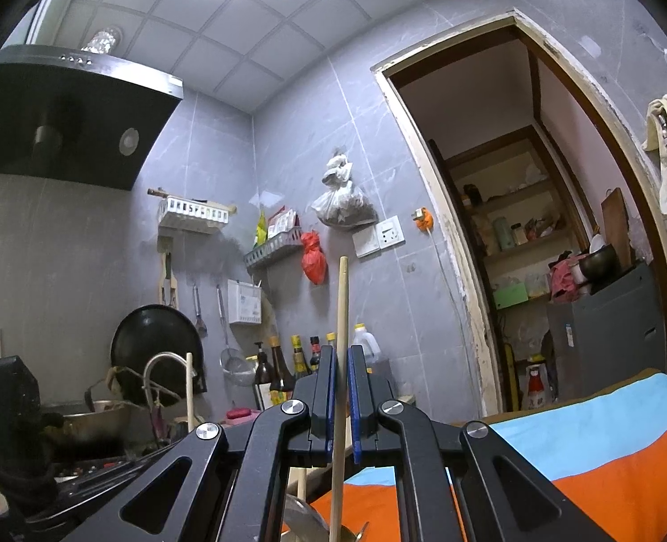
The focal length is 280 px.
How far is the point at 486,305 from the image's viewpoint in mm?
749

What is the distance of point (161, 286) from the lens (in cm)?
77.4

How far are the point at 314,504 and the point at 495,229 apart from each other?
6.698 feet

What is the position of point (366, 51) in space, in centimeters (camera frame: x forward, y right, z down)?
(97.0, 14.9, -103.1)

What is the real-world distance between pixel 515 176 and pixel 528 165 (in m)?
0.158

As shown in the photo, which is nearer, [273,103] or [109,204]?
[109,204]

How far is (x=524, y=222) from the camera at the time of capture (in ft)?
5.434

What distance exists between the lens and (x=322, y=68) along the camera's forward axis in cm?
112.7

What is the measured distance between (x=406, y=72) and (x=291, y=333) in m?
1.215

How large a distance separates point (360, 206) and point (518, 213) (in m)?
1.567

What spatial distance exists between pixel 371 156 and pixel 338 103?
36.0cm

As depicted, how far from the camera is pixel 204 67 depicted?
1.013 m

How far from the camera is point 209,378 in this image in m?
0.807

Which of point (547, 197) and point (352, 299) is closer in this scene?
point (352, 299)

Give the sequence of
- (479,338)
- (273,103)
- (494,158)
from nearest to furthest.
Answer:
(479,338), (273,103), (494,158)

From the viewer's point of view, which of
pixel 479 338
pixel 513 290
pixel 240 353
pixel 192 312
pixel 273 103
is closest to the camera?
pixel 479 338

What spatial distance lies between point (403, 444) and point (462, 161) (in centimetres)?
228.1

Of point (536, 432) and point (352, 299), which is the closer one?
point (536, 432)

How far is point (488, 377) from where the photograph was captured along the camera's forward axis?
2.070ft

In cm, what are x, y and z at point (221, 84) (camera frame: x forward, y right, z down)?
(116.1, -61.4, -103.1)

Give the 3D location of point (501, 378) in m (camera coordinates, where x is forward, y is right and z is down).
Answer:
(0.671, 0.509, 0.322)

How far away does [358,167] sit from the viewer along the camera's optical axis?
0.945m

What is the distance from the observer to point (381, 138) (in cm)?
89.8
